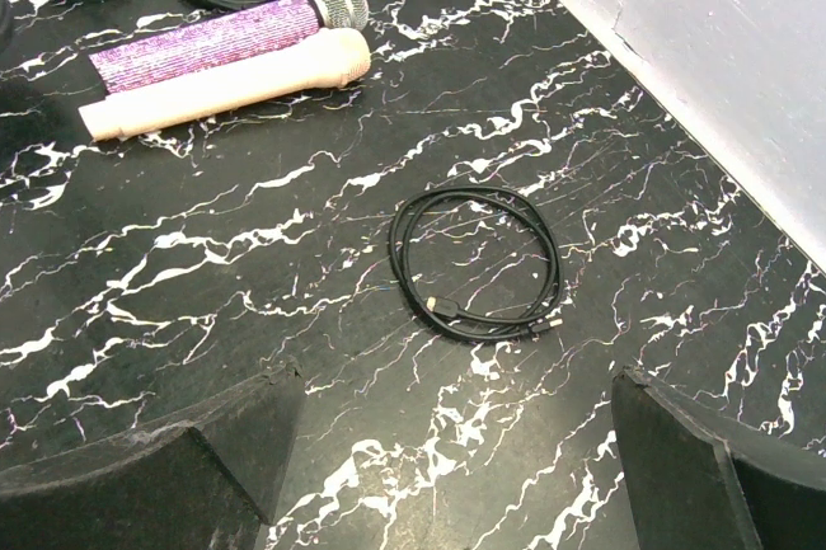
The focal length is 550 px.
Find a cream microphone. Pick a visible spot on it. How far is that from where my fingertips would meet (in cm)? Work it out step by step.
Where the fingertips would meet: pixel (453, 375), depth ≈ 14.9 cm
Cream microphone: pixel (322, 62), depth ≈ 47.6 cm
Forward = object depth − fingertip depth = 47.6 − 14.9 = 32.7 cm
Right of the fingertips ≈ -13.2 cm
Down from the fingertips ≈ -23.3 cm
Straight-line distance = √(forward² + right² + down²) = √(32.7² + (-13.2)² + (-23.3)²) = 42.3 cm
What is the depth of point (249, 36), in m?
0.46
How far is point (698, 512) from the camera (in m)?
0.09
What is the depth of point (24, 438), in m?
0.34
